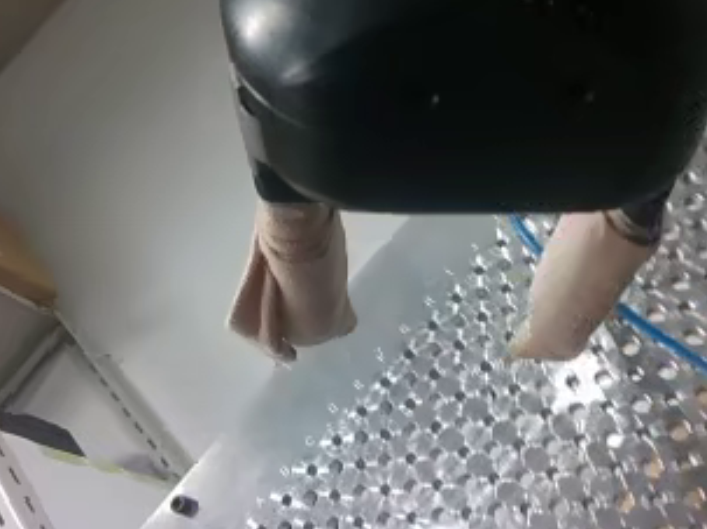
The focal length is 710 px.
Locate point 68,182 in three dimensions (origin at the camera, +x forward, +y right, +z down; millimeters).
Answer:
(1807, -697, -200)

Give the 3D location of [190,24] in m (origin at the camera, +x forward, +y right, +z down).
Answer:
(1.893, -0.421, -0.622)

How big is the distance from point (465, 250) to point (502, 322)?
2.03 inches

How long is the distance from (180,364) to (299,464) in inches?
41.52

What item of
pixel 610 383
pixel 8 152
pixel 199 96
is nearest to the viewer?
pixel 610 383

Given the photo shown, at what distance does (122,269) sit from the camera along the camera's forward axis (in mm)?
1574

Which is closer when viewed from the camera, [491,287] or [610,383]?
[610,383]

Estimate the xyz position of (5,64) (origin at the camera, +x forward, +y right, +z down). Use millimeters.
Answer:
(2245, -1048, -606)

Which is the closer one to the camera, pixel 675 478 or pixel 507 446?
pixel 675 478

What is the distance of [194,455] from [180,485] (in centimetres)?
91.9

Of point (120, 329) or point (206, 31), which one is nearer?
point (120, 329)

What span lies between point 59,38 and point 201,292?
45.95 inches

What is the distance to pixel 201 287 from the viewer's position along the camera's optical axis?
1.446 meters

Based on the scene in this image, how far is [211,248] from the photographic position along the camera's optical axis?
148.3cm

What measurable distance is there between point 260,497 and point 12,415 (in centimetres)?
96.2

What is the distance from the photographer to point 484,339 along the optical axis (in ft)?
1.207

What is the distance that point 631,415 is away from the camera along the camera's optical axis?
31.5 cm

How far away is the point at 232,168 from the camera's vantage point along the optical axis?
1562mm

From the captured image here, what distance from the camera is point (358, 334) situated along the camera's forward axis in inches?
15.83

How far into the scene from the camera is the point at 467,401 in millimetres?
354

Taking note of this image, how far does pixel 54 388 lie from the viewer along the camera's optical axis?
1.492m

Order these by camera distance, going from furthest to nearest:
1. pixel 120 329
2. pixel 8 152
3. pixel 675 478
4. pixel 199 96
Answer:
pixel 8 152 → pixel 199 96 → pixel 120 329 → pixel 675 478

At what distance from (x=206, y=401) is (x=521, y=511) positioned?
3.528ft
